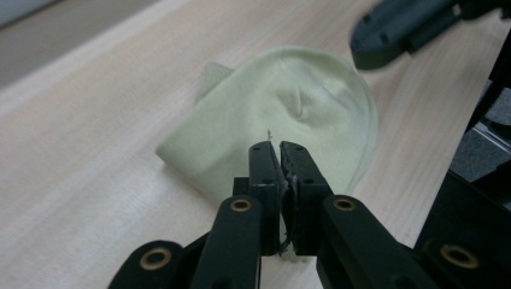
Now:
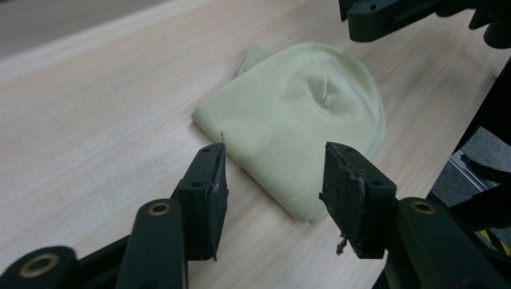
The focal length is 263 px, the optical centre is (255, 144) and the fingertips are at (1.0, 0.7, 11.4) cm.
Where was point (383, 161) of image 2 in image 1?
[380, 164]
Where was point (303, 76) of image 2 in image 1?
[272, 90]
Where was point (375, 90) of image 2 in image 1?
[359, 87]
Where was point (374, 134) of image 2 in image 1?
[364, 139]
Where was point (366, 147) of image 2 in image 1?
[357, 158]
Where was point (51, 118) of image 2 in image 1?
out of view
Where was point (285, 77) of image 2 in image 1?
[254, 93]
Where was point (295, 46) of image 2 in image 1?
[262, 53]
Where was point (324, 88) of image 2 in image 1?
[298, 100]
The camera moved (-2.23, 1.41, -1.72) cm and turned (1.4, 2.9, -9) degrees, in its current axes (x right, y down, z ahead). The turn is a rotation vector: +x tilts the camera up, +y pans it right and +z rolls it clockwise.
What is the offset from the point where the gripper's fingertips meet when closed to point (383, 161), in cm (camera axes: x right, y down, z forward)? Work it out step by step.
Same point in image 1: (380, 164)
Lens distortion: small
Corrected for the turn = (380, 164) rotated by (-1.4, -2.9, 9) degrees = (359, 188)
Parallax in y = 188 - 161 = 27 px
Pixels from centre = 188 - 144 = 44 px
Depth = (focal length * move down - pixels from centre * move ahead) / parallax = (263 * 1.41 - 44 * (-1.72)) / 27 = (370.83 - (-75.68)) / 27 = 446.51 / 27 = 16.5 cm
Right of the camera = (x - centre x) * depth / focal length = (383 - 255) * 16.5 / 263 = 8.0 cm
Down from the camera = (y - centre y) * depth / focal length = (161 - 144) * 16.5 / 263 = 1.1 cm
Offset = (right, down, depth) - fingertips = (8.0, 1.1, 16.5) - (1.0, 0.7, 11.4) = (7.0, 0.4, 5.1) cm
Would closing now pinch that exact spot? no
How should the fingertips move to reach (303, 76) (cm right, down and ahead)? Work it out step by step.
Same point in image 1: (272, 90)
Lens distortion: small
Corrected for the turn = (272, 90) rotated by (-1.4, -2.9, 9) degrees = (266, 99)
Parallax in x = 266 - 303 = -37 px
Pixels from centre = 266 - 255 = 11 px
Depth = (focal length * move right - pixels from centre * move ahead) / parallax = (263 * (-2.23) - 11 * (-1.72)) / (-37) = (-586.49 - (-18.92)) / (-37) = -567.57 / (-37) = 15.3 cm
Right of the camera = (x - centre x) * depth / focal length = (303 - 255) * 15.3 / 263 = 2.8 cm
Down from the camera = (y - centre y) * depth / focal length = (76 - 144) * 15.3 / 263 = -4.0 cm
Offset = (right, down, depth) - fingertips = (2.8, -4.0, 15.3) - (1.0, 0.7, 11.4) = (1.8, -4.7, 3.9) cm
Would closing now pinch that exact spot? no
